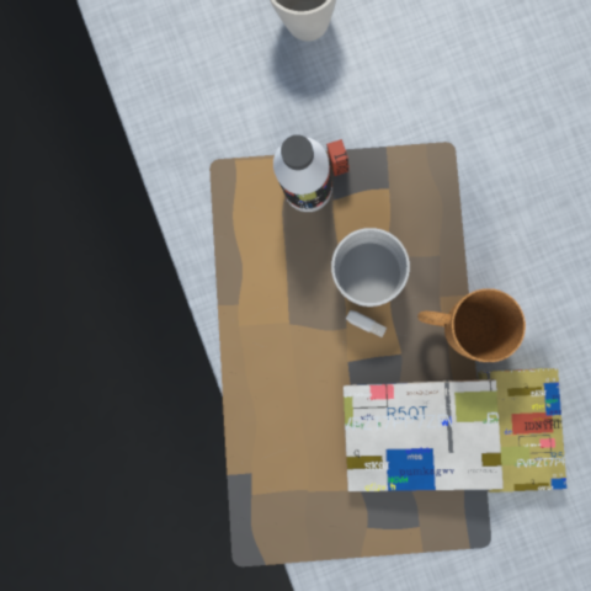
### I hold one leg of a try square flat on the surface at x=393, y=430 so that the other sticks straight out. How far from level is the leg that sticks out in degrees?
81

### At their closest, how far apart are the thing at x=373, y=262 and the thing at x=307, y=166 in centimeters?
5.3

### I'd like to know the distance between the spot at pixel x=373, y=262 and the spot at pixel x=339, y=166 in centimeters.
11.1

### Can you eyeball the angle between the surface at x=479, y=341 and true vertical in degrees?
90

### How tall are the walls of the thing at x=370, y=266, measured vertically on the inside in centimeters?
5.7

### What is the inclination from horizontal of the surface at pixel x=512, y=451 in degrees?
0

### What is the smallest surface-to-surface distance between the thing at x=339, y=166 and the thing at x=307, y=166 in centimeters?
0.6

